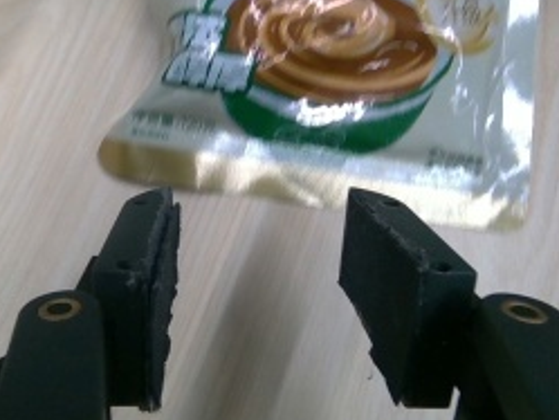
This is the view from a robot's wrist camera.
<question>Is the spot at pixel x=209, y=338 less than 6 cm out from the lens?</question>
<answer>no</answer>
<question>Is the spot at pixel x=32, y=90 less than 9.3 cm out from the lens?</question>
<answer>no</answer>
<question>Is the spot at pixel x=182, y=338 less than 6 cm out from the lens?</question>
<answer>no</answer>
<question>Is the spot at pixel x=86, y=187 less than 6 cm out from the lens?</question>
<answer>no</answer>
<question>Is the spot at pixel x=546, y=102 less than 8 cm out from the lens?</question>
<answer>no</answer>
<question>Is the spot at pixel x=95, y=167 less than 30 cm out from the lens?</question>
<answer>yes</answer>
